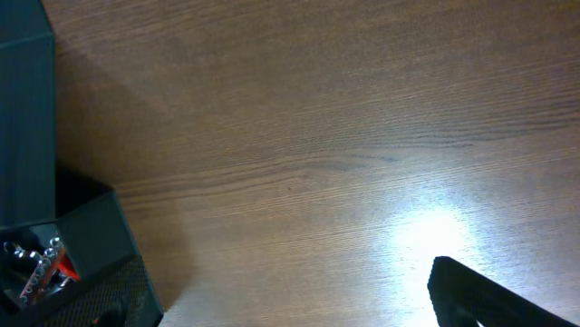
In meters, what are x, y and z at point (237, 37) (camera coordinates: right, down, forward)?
(-0.048, -0.120, 0.283)

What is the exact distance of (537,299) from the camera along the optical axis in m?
0.350

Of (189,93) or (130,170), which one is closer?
(189,93)

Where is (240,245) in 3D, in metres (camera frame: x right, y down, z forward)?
(-0.055, 0.098, 0.347)

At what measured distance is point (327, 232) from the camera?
0.337 m

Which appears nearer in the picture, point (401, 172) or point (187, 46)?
point (187, 46)

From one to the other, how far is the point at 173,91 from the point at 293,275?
0.249 m

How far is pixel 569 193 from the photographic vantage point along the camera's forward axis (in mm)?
312

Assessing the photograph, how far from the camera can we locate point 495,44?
10.82 inches

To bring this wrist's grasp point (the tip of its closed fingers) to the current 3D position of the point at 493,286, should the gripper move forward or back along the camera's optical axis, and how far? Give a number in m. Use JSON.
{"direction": "back", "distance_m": 0.024}

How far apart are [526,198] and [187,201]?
0.373 metres

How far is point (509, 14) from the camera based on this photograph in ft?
0.876

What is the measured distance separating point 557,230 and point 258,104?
0.357 metres

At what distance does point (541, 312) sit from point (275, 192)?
0.274 m

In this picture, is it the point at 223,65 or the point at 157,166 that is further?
the point at 157,166

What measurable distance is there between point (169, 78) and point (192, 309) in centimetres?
28.5

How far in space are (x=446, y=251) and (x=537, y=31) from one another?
238mm

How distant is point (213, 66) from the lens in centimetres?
29.2

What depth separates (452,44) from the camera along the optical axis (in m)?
0.276

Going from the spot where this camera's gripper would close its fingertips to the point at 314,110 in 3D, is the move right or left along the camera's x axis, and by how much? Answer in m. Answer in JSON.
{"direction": "right", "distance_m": 0.028}

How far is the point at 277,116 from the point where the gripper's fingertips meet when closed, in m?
0.224

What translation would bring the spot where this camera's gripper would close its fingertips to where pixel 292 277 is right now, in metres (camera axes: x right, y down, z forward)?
(0.006, 0.104, 0.262)

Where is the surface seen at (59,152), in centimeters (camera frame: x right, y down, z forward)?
(-25.4, -1.1, 32.4)

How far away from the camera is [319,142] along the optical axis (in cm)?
30.8

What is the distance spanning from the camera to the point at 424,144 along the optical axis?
0.304m
